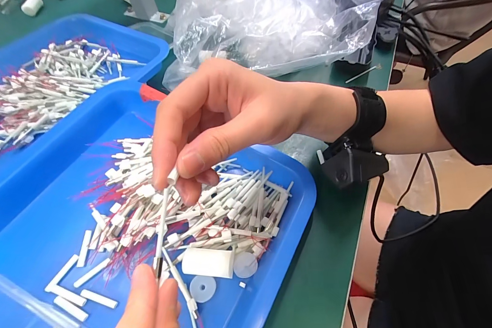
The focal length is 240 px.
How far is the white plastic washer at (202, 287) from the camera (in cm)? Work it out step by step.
Edge pixels: (202, 276), (202, 303)
True span ≈ 2.4 cm
Span in pixels = 303 - 276 = 27 px
Distance = focal length × true span / span in pixels = 240 × 2.4 / 27 = 21.3 cm
